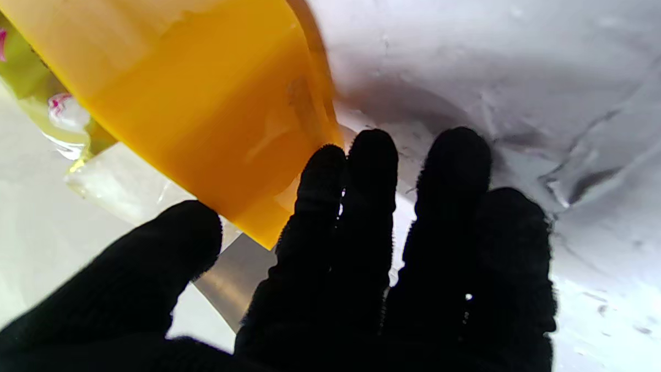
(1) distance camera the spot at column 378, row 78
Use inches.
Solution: The spot at column 378, row 78 sits about 3.9 inches away.
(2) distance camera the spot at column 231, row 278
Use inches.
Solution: The spot at column 231, row 278 sits about 17.3 inches away.
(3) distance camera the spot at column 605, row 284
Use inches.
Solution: The spot at column 605, row 284 sits about 3.8 inches away.
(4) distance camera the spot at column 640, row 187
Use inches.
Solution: The spot at column 640, row 187 sits about 2.5 inches away.
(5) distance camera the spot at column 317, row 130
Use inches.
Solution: The spot at column 317, row 130 sits about 5.6 inches away.
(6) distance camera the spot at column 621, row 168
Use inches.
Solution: The spot at column 621, row 168 sits about 2.6 inches away.
